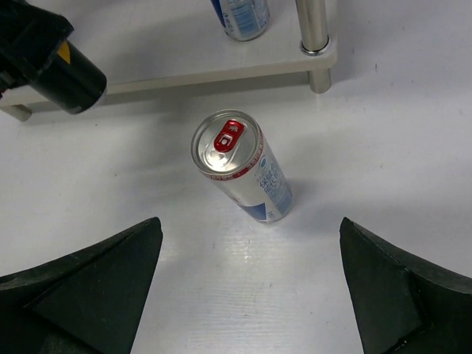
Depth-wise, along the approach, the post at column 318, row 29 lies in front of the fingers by 207mm.
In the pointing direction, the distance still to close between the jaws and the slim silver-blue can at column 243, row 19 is 240mm.
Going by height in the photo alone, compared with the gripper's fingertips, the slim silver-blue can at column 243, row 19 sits higher.
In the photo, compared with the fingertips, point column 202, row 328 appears lower.
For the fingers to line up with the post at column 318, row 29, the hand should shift 56mm right.
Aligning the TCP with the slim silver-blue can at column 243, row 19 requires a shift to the left.
